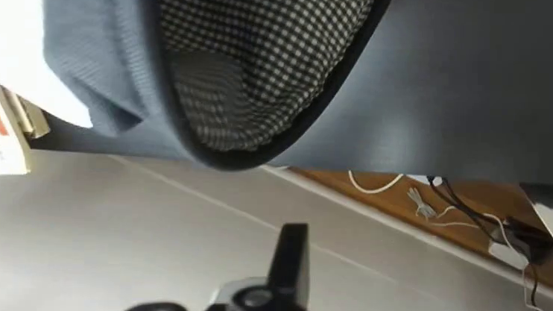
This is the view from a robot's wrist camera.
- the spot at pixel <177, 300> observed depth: 0.83 m
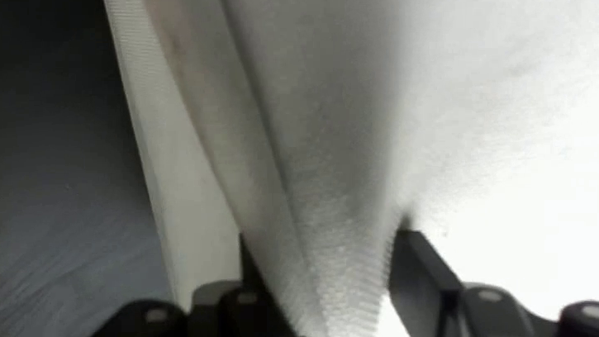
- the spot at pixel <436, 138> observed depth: 0.18 m
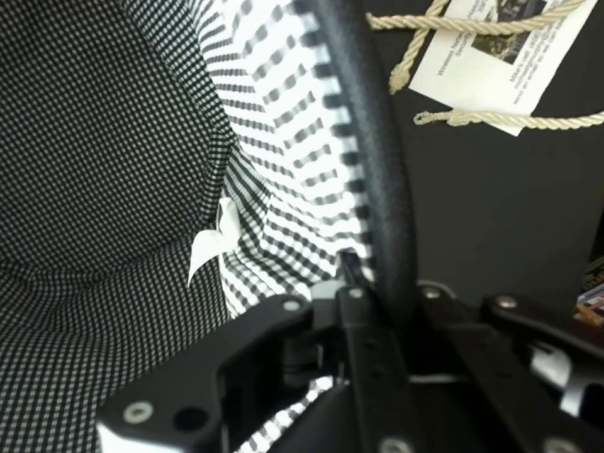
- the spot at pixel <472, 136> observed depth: 0.52 m
